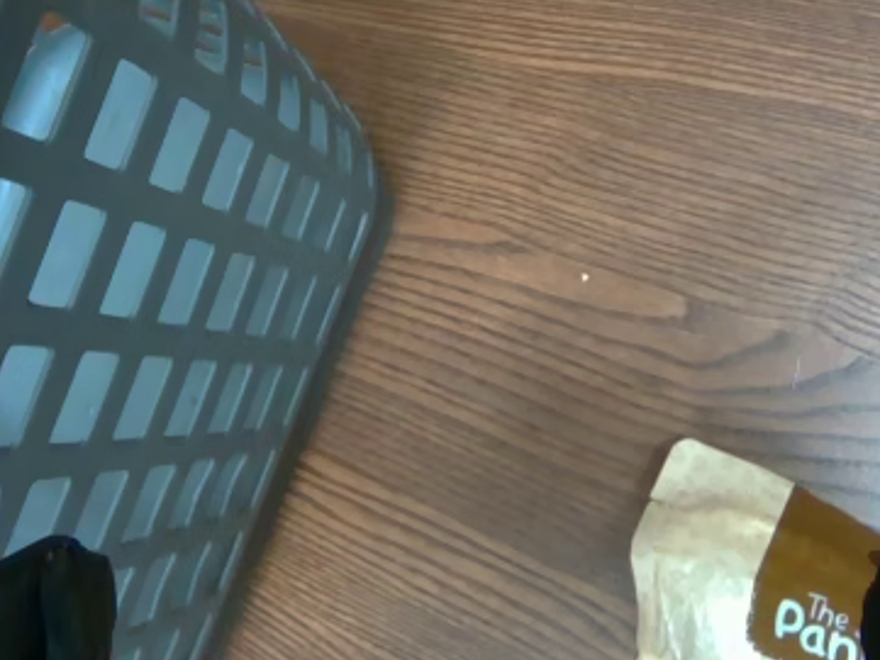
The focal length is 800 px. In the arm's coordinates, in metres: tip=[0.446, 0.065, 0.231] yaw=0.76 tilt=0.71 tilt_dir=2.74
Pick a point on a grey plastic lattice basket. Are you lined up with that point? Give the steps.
Grey plastic lattice basket: at (47, 208)
Going straight down, the gripper lands at: (658, 496)
Gap right in the image: about -0.117 m
Gap up in the image: about 0.068 m
Image right, in the arm's axes = (cos(yaw), sin(yaw)) = (cos(0.76), sin(0.76)) = (0.725, 0.689)
Image up, in the arm's axes = (-sin(yaw), cos(yaw)) = (-0.689, 0.725)
Move = gap right * image right + gap up * image up = -0.117 * (0.725, 0.689) + 0.068 * (-0.689, 0.725) = (-0.132, -0.031) m
Target = tip + move = (0.446, 0.065) + (-0.132, -0.031) = (0.314, 0.034) m
Distance to move = sqrt((-0.132)^2 + (-0.031)^2) = 0.136 m
Lined up (within 0.02 m)? 0.136 >= 0.02, so no
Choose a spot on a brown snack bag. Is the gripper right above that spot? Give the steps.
Brown snack bag: at (752, 558)
Going straight down, the gripper lands at: (658, 496)
Gap right in the image: about 0.032 m
Gap up in the image: about -0.019 m
Image right, in the arm's axes = (cos(yaw), sin(yaw)) = (cos(0.76), sin(0.76)) = (0.725, 0.689)
Image up, in the arm's axes = (-sin(yaw), cos(yaw)) = (-0.689, 0.725)
Move = gap right * image right + gap up * image up = 0.032 * (0.725, 0.689) + (-0.019) * (-0.689, 0.725) = (0.036, 0.008) m
Target = tip + move = (0.446, 0.065) + (0.036, 0.008) = (0.482, 0.073) m
Distance to move = sqrt(0.036^2 + 0.008^2) = 0.037 m
Lined up (within 0.02 m)? 0.037 >= 0.02, so no
